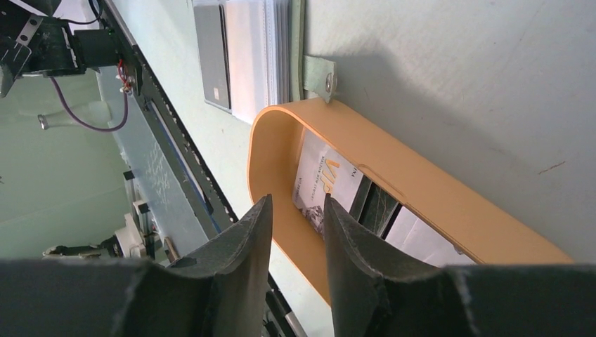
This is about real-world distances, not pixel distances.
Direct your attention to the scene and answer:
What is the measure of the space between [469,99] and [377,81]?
48 millimetres

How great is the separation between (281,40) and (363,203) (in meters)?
0.12

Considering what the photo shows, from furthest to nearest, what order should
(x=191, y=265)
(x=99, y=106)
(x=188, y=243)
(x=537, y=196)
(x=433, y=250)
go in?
(x=99, y=106), (x=188, y=243), (x=433, y=250), (x=537, y=196), (x=191, y=265)

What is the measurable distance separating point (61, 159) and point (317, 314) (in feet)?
5.09

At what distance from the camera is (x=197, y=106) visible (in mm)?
368

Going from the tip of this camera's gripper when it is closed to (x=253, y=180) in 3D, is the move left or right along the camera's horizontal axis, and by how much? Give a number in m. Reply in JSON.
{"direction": "left", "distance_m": 0.033}

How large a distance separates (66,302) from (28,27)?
0.44m

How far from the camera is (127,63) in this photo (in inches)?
21.09

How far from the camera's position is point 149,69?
48.3cm

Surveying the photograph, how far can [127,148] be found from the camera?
2.768 ft

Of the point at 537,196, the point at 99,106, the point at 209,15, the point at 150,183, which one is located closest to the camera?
the point at 537,196

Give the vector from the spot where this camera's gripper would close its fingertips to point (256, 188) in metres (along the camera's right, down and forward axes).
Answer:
(-0.031, -0.002, 0.075)

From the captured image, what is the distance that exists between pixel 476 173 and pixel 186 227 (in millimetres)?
542

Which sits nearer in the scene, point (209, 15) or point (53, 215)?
point (209, 15)

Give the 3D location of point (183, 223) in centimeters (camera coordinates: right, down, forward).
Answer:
(-22.6, 10.6, 58.5)

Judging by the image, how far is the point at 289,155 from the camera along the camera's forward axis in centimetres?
22.2

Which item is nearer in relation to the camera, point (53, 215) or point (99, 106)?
point (99, 106)

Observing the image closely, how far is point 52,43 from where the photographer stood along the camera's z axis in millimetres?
460

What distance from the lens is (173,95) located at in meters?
0.42

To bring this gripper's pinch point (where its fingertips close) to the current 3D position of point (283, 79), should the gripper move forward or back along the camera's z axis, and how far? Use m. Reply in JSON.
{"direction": "forward", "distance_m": 0.059}

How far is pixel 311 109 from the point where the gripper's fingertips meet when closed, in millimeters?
51

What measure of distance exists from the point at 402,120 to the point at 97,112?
0.99m

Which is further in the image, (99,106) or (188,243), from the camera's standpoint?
(99,106)

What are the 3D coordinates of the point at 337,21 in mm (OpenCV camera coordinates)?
(21, -83, 170)

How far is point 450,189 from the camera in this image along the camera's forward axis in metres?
0.13

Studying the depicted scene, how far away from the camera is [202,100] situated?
352 mm

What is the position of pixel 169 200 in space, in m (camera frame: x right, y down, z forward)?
(-0.269, 0.065, 0.621)
